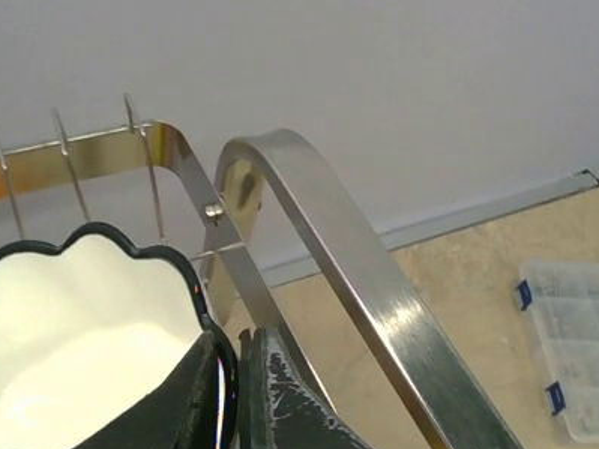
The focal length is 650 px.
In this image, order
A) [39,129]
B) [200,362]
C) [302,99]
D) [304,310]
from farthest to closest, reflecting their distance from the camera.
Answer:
[304,310], [302,99], [39,129], [200,362]

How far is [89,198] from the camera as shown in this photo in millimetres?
522

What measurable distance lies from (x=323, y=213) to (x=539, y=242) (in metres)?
0.657

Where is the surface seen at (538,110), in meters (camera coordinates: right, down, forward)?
(0.268, -0.129, 0.739)

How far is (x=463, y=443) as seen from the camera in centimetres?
17.0

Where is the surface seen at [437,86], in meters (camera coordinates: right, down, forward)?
(0.130, -0.131, 0.618)

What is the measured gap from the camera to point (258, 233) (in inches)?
25.98

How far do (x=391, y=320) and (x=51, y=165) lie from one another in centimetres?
16.7

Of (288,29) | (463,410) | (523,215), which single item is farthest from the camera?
(523,215)

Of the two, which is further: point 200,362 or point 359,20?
point 359,20

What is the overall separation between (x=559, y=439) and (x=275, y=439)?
64.1 centimetres

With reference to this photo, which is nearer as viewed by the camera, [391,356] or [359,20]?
[391,356]

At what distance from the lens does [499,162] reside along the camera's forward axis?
2.589 ft

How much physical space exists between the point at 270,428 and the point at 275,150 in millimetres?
149

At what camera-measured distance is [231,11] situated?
0.449 m

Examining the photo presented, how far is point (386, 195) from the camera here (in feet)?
2.389

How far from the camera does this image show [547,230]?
2.681ft

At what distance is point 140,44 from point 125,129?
0.176 metres

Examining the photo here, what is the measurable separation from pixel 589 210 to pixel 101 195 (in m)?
0.632

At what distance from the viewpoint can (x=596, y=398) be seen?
0.634 meters

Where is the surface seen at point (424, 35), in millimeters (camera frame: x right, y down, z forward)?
(106, -162, 558)

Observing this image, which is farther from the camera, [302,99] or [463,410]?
[302,99]

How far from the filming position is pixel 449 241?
0.774 metres
